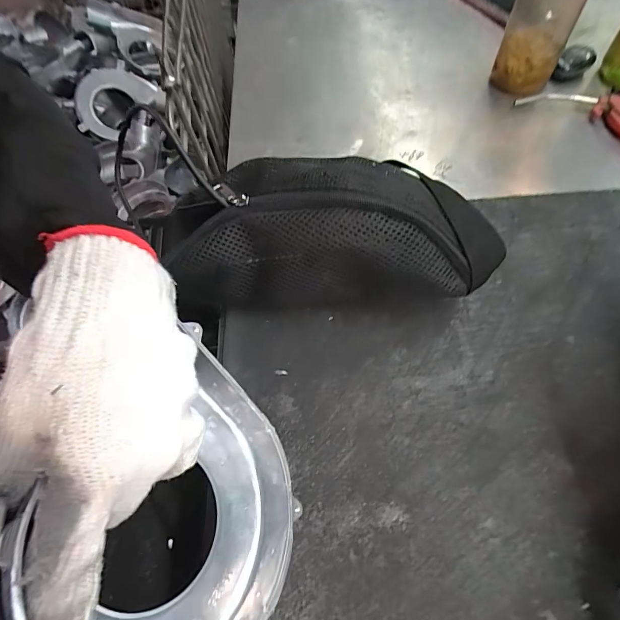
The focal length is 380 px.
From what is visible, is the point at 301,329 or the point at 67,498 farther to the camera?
the point at 301,329

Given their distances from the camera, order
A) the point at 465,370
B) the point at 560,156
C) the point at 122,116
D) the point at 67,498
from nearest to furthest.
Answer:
the point at 67,498
the point at 465,370
the point at 560,156
the point at 122,116

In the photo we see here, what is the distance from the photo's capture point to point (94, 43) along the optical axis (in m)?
0.827

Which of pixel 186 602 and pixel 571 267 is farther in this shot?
pixel 571 267

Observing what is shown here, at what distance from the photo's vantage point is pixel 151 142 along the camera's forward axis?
820mm

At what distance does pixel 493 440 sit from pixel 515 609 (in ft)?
0.331

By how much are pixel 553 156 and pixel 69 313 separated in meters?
0.483

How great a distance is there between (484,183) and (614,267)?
146mm

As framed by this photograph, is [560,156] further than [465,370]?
Yes

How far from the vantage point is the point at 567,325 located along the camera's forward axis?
318mm

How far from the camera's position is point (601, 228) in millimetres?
366

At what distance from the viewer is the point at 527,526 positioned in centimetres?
24.5

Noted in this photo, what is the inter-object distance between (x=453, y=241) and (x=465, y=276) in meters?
0.028

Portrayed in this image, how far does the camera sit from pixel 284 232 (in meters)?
0.285

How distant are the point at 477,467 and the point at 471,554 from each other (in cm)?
5.5

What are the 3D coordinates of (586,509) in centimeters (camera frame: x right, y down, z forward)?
(18.6, 13.5, 24.9)

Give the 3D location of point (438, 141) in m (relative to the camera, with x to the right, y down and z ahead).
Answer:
(0.145, -0.190, 0.438)

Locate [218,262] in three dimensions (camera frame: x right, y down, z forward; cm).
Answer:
(-7.2, -3.6, 30.1)

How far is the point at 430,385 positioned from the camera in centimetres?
29.6

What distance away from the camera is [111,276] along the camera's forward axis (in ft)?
0.549

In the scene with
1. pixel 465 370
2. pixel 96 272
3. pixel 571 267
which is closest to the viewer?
pixel 96 272

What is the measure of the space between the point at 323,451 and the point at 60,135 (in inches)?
10.07

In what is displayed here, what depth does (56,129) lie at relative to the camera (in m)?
0.217
